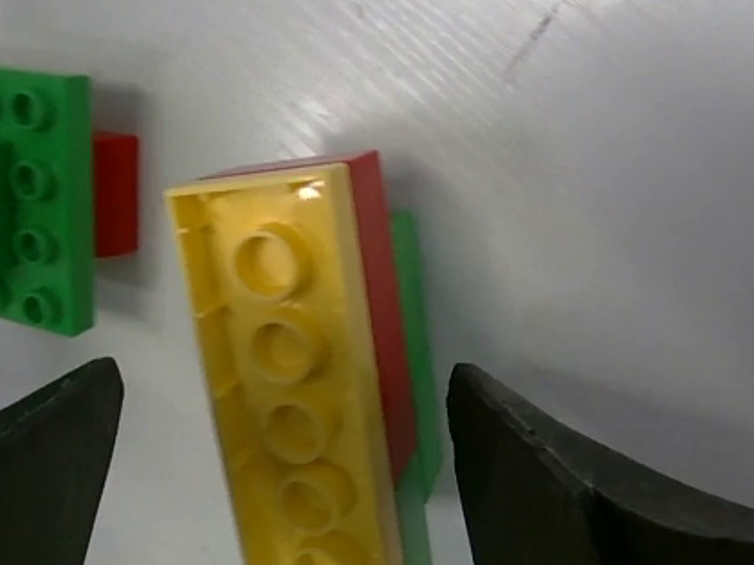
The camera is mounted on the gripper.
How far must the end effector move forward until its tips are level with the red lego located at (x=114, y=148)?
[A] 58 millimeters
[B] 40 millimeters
A

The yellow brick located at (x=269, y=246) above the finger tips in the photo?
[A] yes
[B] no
A

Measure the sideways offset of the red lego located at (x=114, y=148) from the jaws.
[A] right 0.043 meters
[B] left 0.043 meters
B

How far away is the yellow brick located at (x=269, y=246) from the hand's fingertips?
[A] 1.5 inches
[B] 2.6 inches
A

